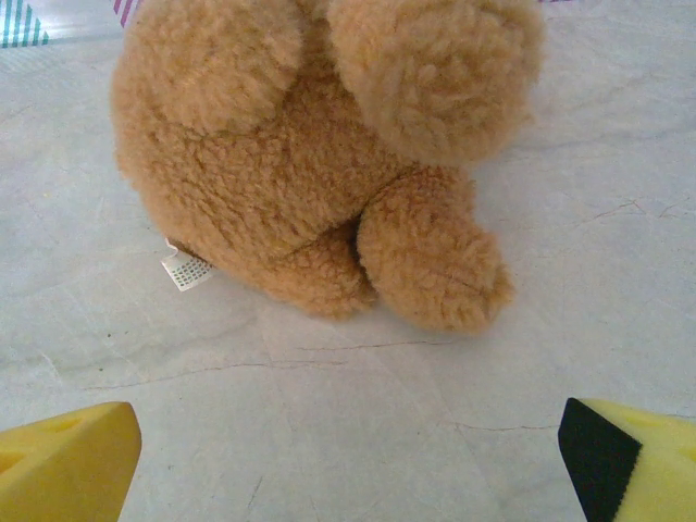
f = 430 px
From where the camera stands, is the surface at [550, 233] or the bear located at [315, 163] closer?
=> The bear located at [315, 163].
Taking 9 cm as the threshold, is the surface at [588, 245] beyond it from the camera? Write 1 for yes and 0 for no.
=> 1
